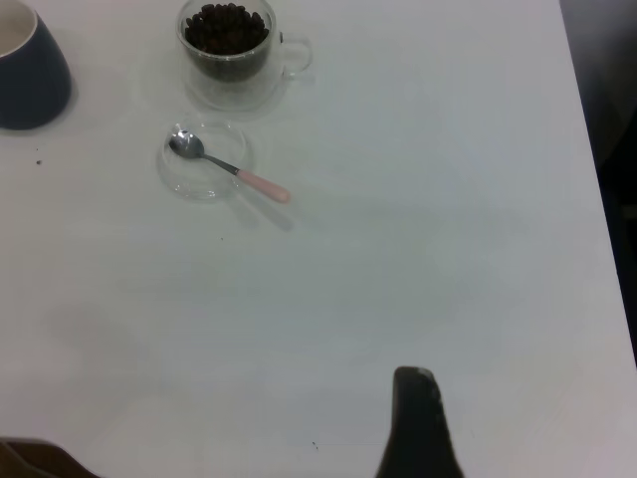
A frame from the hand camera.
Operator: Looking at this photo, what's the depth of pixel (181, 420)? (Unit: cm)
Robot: Its depth is about 45.0 centimeters.
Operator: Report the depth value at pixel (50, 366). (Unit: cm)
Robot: About 46.7 centimeters.
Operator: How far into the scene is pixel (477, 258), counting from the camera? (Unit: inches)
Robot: About 20.5 inches from the camera.
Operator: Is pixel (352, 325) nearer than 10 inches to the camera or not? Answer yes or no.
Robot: no
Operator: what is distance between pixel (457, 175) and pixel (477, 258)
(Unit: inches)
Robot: Best guess: 3.4 inches.
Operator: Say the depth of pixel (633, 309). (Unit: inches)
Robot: 25.0 inches.
